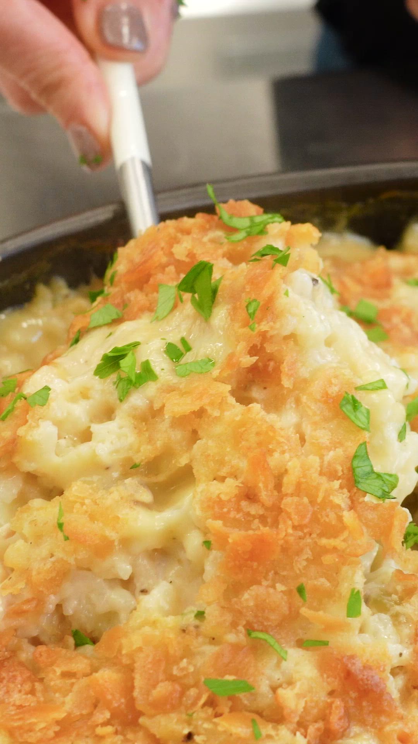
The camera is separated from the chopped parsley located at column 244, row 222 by 33.8 cm.
